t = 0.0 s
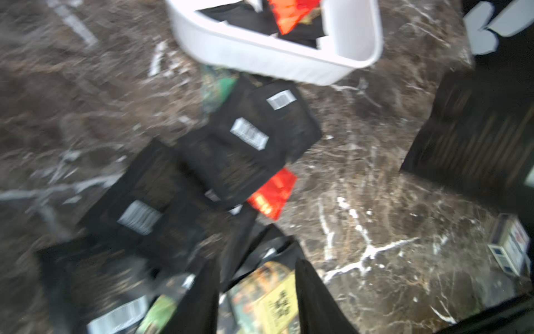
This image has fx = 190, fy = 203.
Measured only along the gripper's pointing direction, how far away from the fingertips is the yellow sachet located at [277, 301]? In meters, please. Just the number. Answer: 0.040
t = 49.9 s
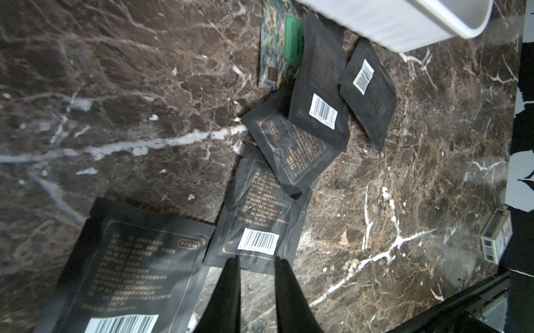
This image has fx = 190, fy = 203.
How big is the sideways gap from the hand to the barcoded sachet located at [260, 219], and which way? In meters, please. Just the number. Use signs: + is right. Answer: -0.002
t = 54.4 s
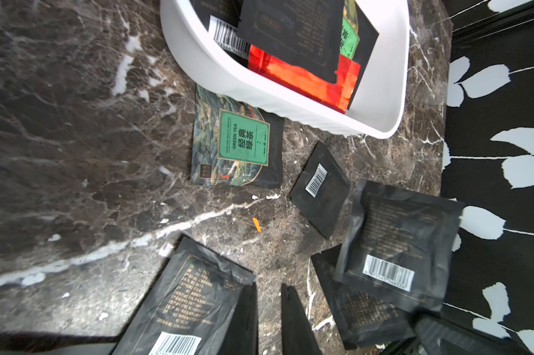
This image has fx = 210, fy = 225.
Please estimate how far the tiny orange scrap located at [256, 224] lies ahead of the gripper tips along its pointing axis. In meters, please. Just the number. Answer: 0.094
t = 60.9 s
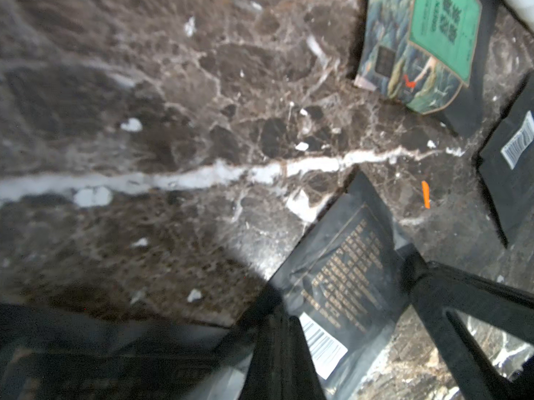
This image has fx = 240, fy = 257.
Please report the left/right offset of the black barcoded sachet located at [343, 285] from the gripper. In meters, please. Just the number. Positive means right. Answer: 0.025
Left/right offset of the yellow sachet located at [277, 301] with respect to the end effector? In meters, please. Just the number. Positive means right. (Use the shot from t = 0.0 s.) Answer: 0.014
